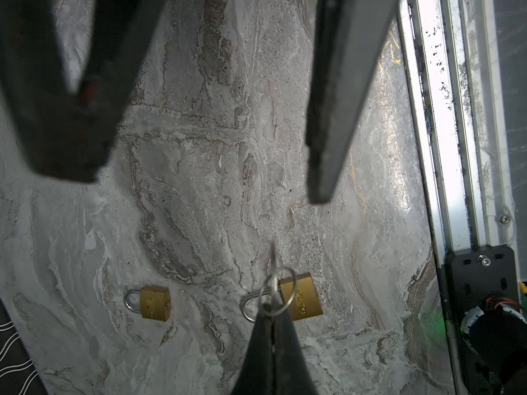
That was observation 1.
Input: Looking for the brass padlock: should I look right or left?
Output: left
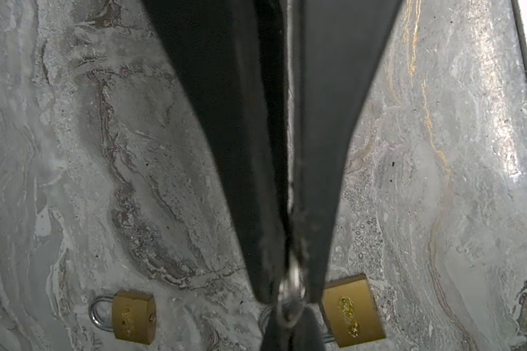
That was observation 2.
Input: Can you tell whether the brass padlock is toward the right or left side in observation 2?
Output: right
